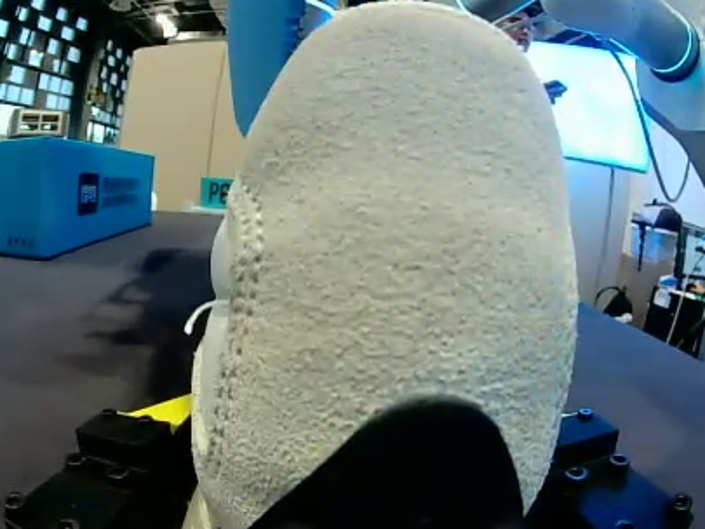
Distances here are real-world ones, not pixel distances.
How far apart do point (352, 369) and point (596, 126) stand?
201.9 cm

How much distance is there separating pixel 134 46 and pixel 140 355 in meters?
8.17

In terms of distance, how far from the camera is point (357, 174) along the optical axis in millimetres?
66

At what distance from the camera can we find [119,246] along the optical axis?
1.446 ft

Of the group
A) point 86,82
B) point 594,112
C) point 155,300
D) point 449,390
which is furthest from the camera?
point 86,82

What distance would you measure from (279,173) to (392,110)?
0.083 feet

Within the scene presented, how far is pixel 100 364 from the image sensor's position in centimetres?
15.8

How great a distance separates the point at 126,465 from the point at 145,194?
0.66 meters

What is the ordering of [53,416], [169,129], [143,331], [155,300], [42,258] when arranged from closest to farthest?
[53,416] < [143,331] < [155,300] < [42,258] < [169,129]

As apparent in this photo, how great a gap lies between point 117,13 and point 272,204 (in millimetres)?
8520

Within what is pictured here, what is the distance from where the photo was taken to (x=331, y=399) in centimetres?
6.1

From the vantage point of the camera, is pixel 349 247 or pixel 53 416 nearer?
pixel 349 247

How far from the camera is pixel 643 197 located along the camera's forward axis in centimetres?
227.5

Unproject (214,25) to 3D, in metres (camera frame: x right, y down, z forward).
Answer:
(-2.723, -4.722, 5.790)

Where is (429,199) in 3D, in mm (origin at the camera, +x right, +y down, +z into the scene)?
(14, -12, 65)

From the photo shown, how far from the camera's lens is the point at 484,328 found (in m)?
0.06

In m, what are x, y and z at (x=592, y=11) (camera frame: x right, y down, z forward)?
(0.303, -0.315, 0.304)

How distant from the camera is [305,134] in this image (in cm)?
6.8

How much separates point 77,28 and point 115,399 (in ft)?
26.94

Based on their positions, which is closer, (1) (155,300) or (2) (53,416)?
(2) (53,416)

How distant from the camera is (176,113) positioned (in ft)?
7.31

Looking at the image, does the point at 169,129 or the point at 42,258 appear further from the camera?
the point at 169,129

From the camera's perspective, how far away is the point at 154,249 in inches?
17.63
